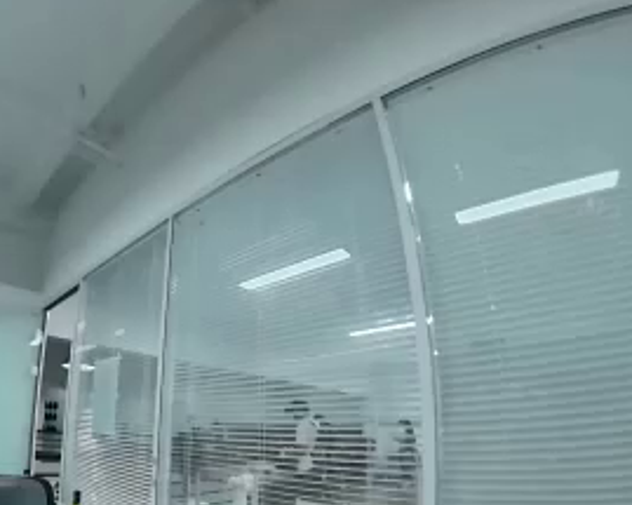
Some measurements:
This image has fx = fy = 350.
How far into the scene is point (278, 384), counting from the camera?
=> About 41.4 inches.
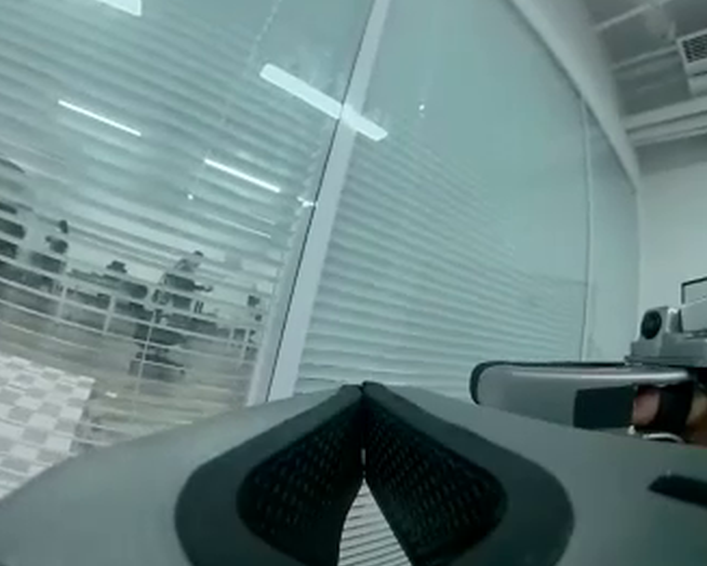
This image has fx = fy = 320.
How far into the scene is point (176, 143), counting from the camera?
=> About 13.1 inches.
